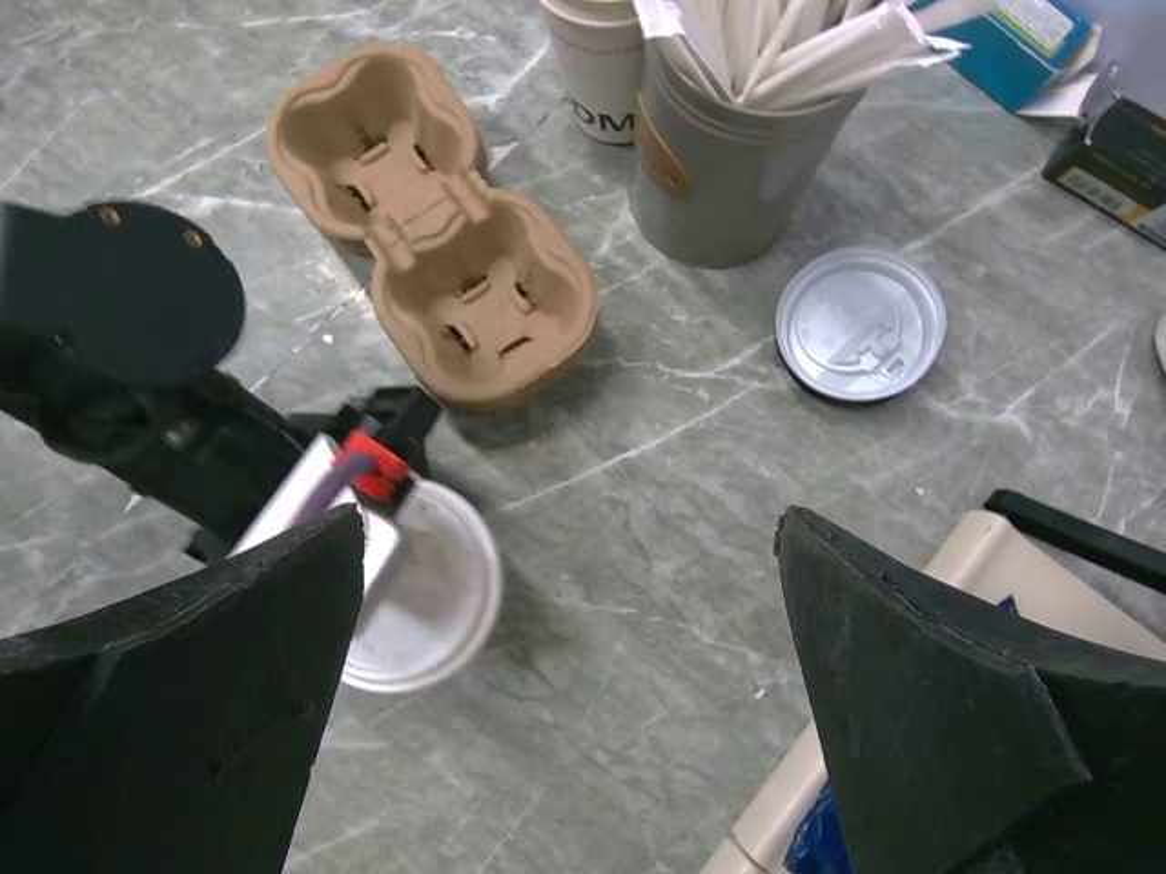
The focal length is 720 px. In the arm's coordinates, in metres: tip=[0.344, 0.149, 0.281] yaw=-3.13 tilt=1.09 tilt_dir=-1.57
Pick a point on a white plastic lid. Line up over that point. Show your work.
White plastic lid: pixel (427, 619)
Where the gripper would land: (583, 562)
Gap right in the image ≈ -0.061 m
Gap up in the image ≈ -0.026 m
Image right, in the arm's axes = (cos(yaw), sin(yaw)) = (cos(-3.13), sin(-3.13)) = (-1.000, -0.012)
Image up, in the arm's axes = (-sin(yaw), cos(yaw)) = (0.012, -1.000)
Move = gap right × image right + gap up × image up = -0.061 × (-1.000, -0.012) + (-0.026) × (0.012, -1.000) = (0.061, 0.027) m
New position = tip + move = (0.344, 0.149) + (0.061, 0.027) = (0.405, 0.176) m
Length of the move = √(0.061² + 0.027²) = 0.067 m
Lined up to begin with (within 0.02 m)? 0.067 ≥ 0.02, so no
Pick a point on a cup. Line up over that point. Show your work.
Cup: pixel (596, 37)
Where the gripper would land: (583, 562)
Gap right in the image ≈ 0.007 m
Gap up in the image ≈ 0.259 m
Image right, in the arm's axes = (cos(yaw), sin(yaw)) = (cos(-3.13), sin(-3.13)) = (-1.000, -0.012)
Image up, in the arm's axes = (-sin(yaw), cos(yaw)) = (0.012, -1.000)
Move = gap right × image right + gap up × image up = 0.007 × (-1.000, -0.012) + 0.259 × (0.012, -1.000) = (-0.004, -0.259) m
New position = tip + move = (0.344, 0.149) + (-0.004, -0.259) = (0.340, -0.110) m
Length of the move = √((-0.004)² + (-0.259)²) = 0.259 m
Lined up to begin with (within 0.02 m)? 0.259 ≥ 0.02, so no
